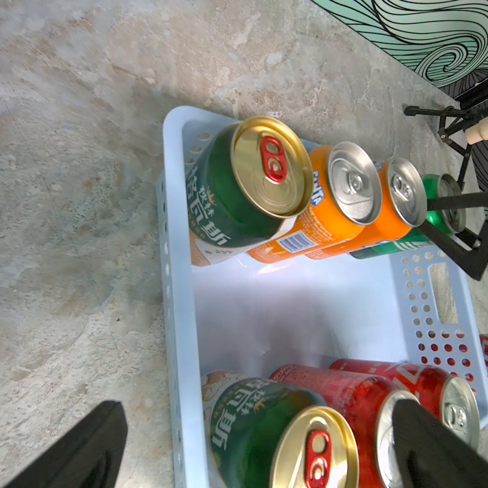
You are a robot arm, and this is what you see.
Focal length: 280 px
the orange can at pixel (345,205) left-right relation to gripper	right
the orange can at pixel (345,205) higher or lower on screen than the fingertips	higher
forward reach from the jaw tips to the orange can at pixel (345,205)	11 centimetres
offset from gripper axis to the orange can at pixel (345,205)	6 centimetres right, then 3 centimetres up
